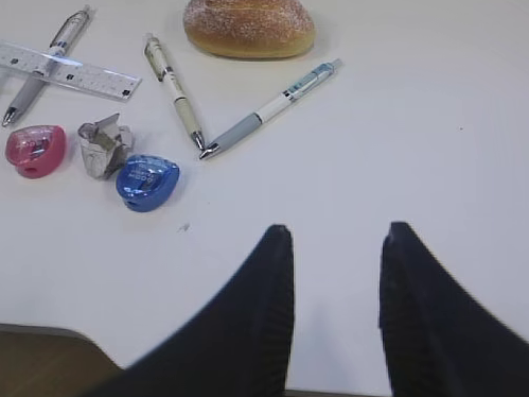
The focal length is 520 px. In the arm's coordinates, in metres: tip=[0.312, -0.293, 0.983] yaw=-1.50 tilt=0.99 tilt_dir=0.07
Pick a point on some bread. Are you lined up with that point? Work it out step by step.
Bread: at (248, 15)
Going straight down, the gripper lands at: (330, 372)
Gap right in the picture ≈ -0.062 m
Gap up in the picture ≈ 0.261 m
Picture right, in the arm's axes = (cos(yaw), sin(yaw)) = (cos(-1.50), sin(-1.50)) = (0.071, -0.997)
Picture up, in the arm's axes = (-sin(yaw), cos(yaw)) = (0.997, 0.071)
Move = gap right · picture right + gap up · picture up = -0.062 · (0.071, -0.997) + 0.261 · (0.997, 0.071) = (0.256, 0.080) m
Goal = tip + move = (0.312, -0.293) + (0.256, 0.080) = (0.568, -0.213) m
Length of the move = √(0.256² + 0.080²) = 0.268 m
Lined up (within 0.02 m)? 0.268 ≥ 0.02, so no
